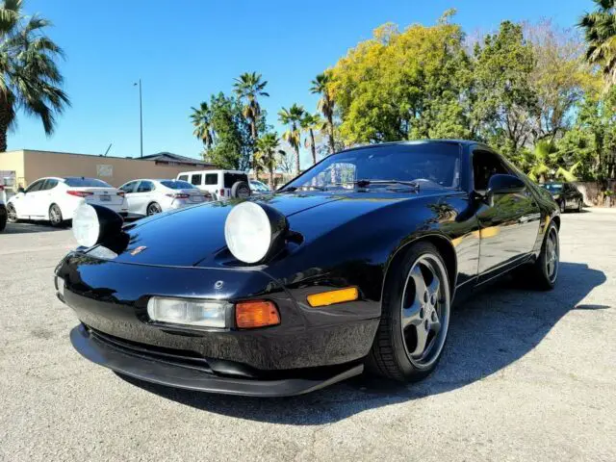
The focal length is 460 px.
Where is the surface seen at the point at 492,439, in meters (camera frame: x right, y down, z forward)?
(0.70, 0.79, 1.75)

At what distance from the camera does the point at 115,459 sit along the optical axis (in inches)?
64.3

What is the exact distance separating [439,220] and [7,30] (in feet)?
60.7

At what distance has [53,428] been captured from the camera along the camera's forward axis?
185 centimetres

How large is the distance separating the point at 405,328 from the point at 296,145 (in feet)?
123

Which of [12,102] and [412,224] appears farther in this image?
[12,102]

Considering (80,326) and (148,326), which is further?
(80,326)

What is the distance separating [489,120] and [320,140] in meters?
16.6

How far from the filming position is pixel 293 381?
173 cm

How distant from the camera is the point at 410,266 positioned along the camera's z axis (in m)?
2.15

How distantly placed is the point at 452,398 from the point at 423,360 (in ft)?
0.85

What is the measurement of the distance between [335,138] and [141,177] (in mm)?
16026

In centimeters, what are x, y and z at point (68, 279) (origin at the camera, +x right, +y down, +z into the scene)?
(-113, 23, 220)

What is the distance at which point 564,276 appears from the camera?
4.90m

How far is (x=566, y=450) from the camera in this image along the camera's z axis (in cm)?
167

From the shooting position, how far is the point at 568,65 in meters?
25.6

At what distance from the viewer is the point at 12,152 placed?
19531 millimetres

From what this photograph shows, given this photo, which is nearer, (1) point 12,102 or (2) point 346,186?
(2) point 346,186

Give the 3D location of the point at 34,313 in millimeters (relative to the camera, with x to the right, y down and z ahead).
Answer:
(-2069, 622, 3504)

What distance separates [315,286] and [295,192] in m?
1.41

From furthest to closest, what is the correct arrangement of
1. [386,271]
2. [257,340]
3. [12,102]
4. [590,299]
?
[12,102] > [590,299] > [386,271] > [257,340]

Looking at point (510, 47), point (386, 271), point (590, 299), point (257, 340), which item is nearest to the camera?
point (257, 340)

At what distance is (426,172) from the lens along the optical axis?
307 cm
